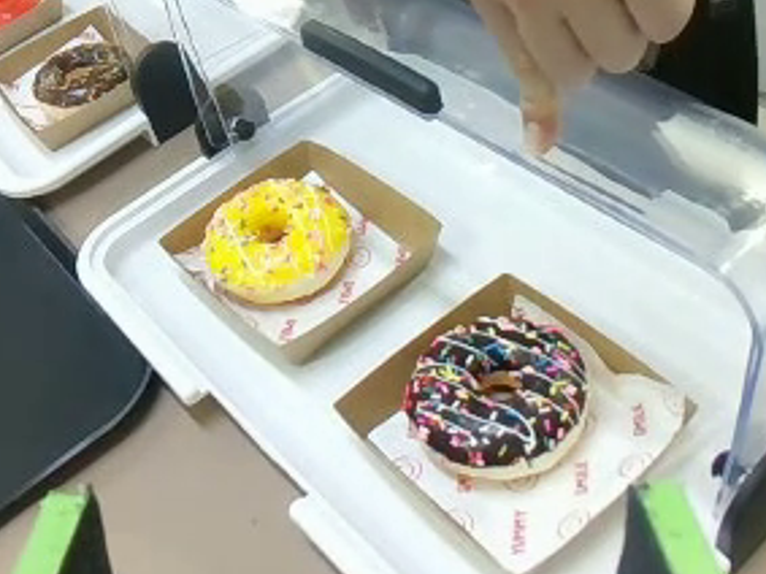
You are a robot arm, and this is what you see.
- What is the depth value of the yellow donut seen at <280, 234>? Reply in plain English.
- The distance from the camera to the yellow donut seen at <280, 234> is 62.5 centimetres.
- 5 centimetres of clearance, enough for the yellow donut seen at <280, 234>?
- Nope
